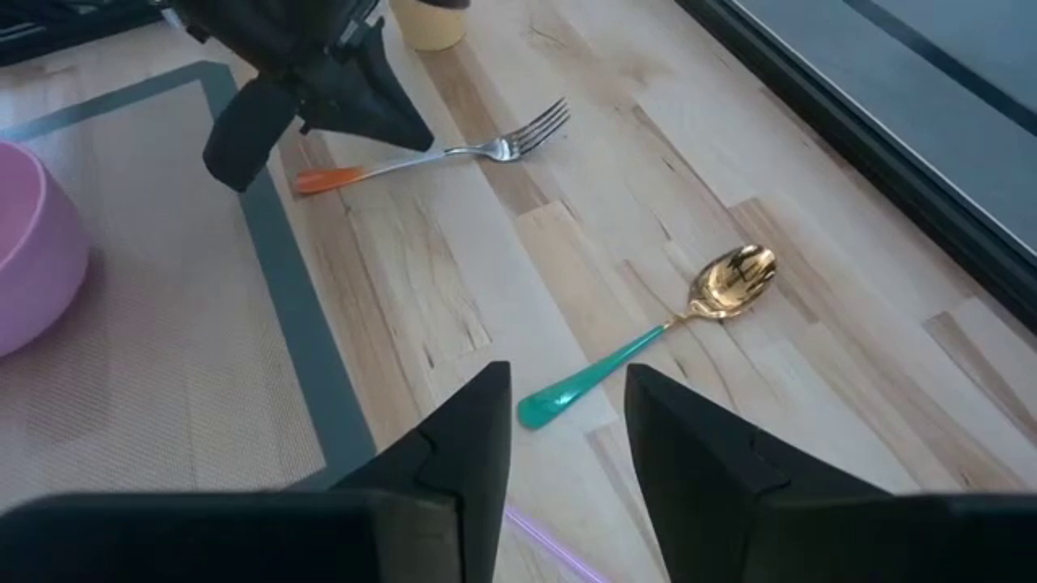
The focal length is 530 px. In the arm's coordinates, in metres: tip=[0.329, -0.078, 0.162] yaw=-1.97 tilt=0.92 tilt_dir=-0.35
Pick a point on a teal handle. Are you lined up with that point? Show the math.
Teal handle: pixel (648, 342)
Going straight down, the gripper lands at: (566, 517)
Gap right in the image ~ 0.049 m
Gap up in the image ~ 0.090 m
Image right, in the arm's axes = (cos(yaw), sin(yaw)) = (cos(-1.97), sin(-1.97)) = (-0.389, -0.921)
Image up, in the arm's axes = (-sin(yaw), cos(yaw)) = (0.921, -0.389)
Move = gap right * image right + gap up * image up = 0.049 * (-0.389, -0.921) + 0.090 * (0.921, -0.389) = (0.064, -0.080) m
New position = tip + move = (0.329, -0.078) + (0.064, -0.080) = (0.393, -0.158) m
Distance to move = sqrt(0.064**2 + (-0.080)**2) = 0.102 m
Lined up (within 0.02 m)? 0.102 >= 0.02, so no
